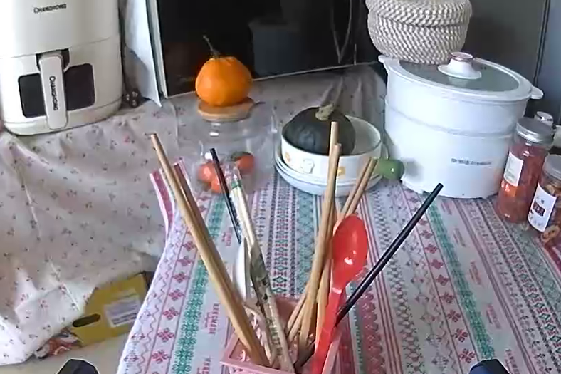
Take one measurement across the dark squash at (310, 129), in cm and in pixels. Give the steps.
Real size ≈ 10.3 cm
Edge pixels: (283, 129), (353, 129)
Size in the image = 353 − 283 = 70 px
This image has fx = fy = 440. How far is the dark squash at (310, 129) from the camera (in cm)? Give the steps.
Depth = focal length × real size / size in the image = 440 × 10.3 / 70 = 64.7 cm
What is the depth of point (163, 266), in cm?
52.7
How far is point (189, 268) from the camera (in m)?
0.522
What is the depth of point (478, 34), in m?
0.792
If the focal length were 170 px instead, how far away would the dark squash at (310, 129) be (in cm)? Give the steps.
Depth = focal length × real size / size in the image = 170 × 10.3 / 70 = 25.0 cm
